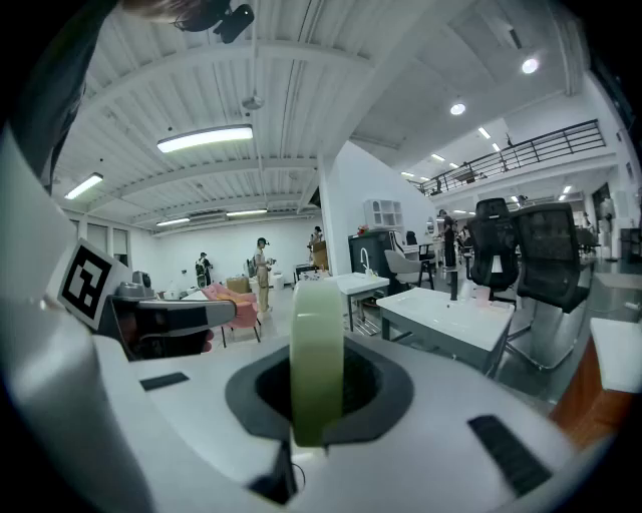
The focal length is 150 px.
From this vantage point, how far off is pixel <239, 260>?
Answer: 480.6 centimetres
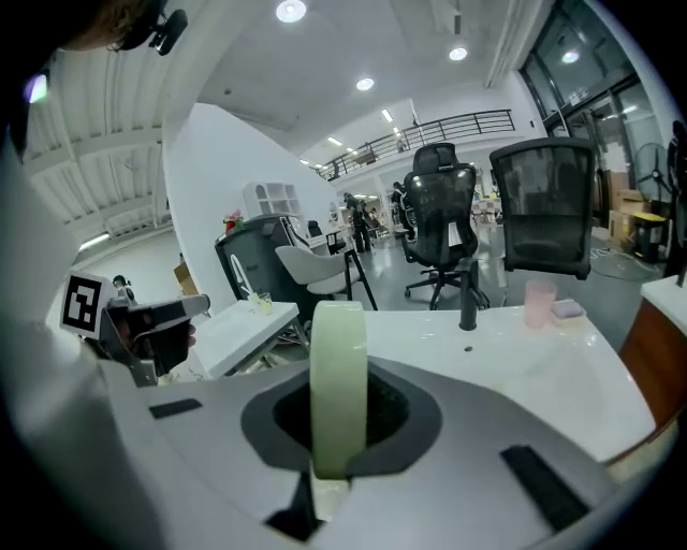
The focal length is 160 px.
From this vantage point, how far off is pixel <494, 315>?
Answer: 34.4 centimetres
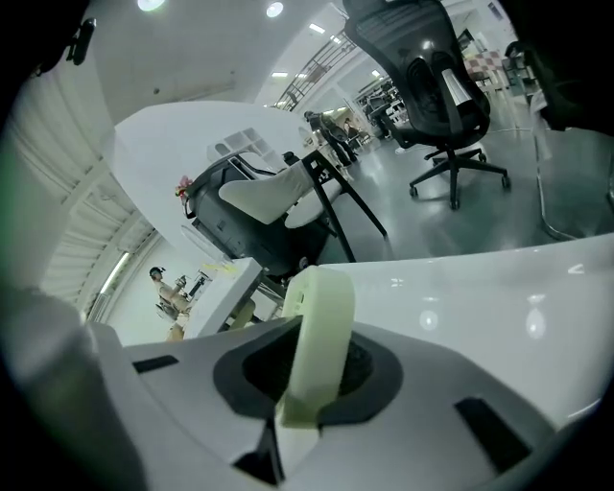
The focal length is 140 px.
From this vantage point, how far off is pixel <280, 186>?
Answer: 52.9 centimetres
